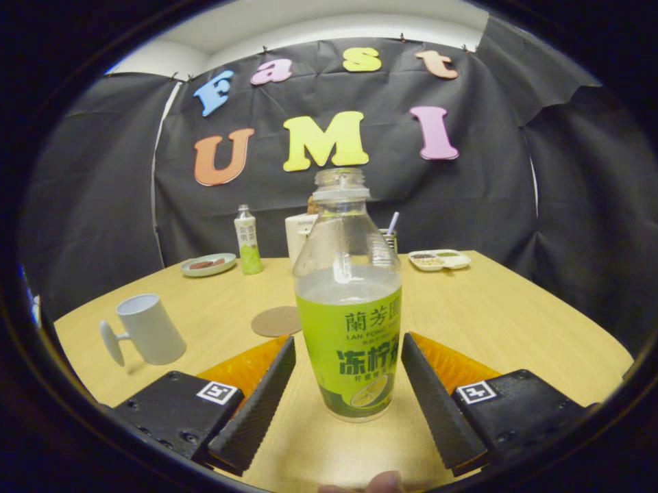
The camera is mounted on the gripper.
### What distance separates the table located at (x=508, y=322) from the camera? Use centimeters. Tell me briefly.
23.0 cm or so.

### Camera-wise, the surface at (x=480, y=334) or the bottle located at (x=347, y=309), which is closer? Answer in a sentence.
The bottle located at (x=347, y=309) is closer to the camera.

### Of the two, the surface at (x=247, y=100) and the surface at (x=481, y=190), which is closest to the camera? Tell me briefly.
The surface at (x=481, y=190), I think.

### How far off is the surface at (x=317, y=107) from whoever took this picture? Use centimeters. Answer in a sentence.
It's roughly 72.1 cm from the lens.

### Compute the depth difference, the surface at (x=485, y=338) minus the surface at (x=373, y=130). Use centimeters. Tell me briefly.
-49.1 cm, approximately.

